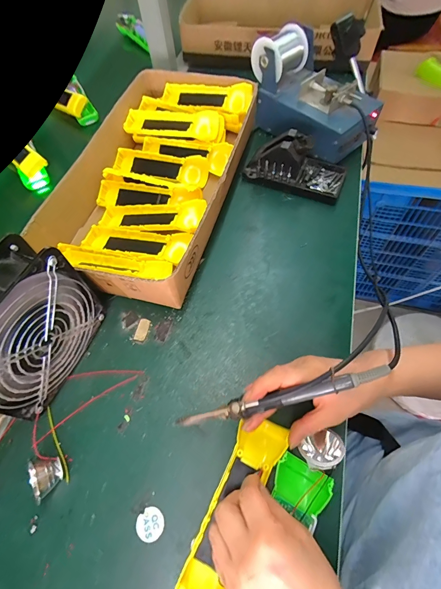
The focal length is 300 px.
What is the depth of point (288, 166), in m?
0.459
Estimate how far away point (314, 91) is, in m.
0.456
